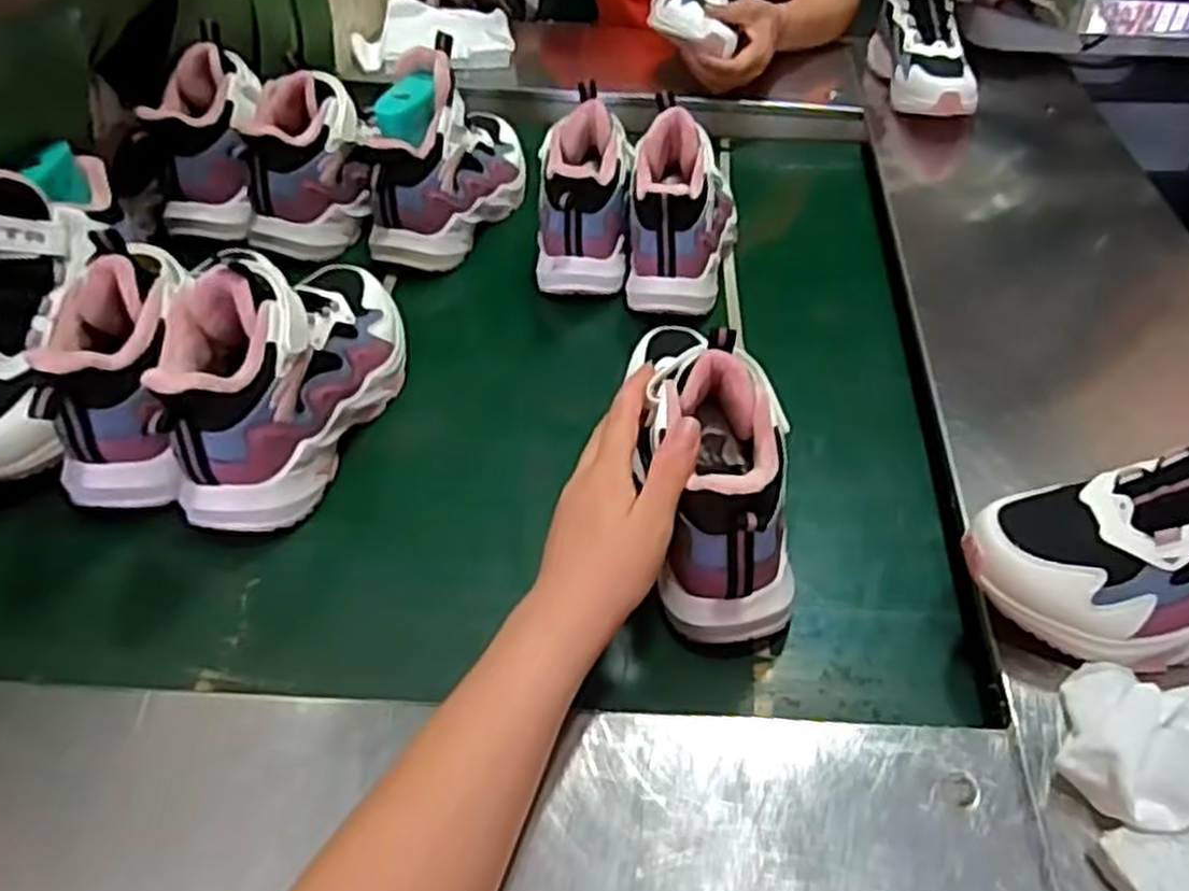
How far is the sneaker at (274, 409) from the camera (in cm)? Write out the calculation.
Edge pixels: (257, 252), (257, 534)
True size across the line of sight ≈ 19.4 cm
Apparent size = 534 - 252 = 282 px
Focal length ≈ 860 px
Distance from the camera = focal length × true size / apparent size = 860 × 19.4 / 282 = 59.2 cm
